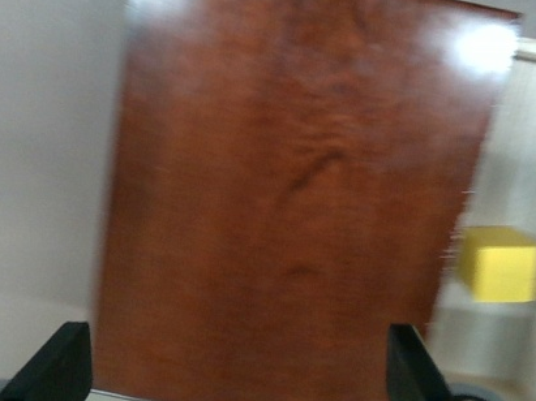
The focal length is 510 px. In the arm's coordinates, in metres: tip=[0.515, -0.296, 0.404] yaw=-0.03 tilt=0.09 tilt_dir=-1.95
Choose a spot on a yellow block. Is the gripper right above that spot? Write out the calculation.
Yellow block: at (498, 264)
Spot straight below the gripper: (264, 196)
Offset right in the picture ~ 0.187 m
Offset up in the picture ~ -0.070 m
Picture right, in the arm's axes = (cos(yaw), sin(yaw)) = (cos(-0.03), sin(-0.03)) = (1.000, -0.030)
Picture up, in the arm's axes = (-sin(yaw), cos(yaw)) = (0.030, 1.000)
Move = offset right * picture right + offset up * picture up = 0.187 * (1.000, -0.030) + (-0.070) * (0.030, 1.000) = (0.185, -0.076) m
Target = tip + move = (0.515, -0.296) + (0.185, -0.076) = (0.700, -0.372) m
Distance to move = sqrt(0.185**2 + (-0.076)**2) = 0.200 m
Lined up (within 0.02 m)? 0.200 >= 0.02, so no
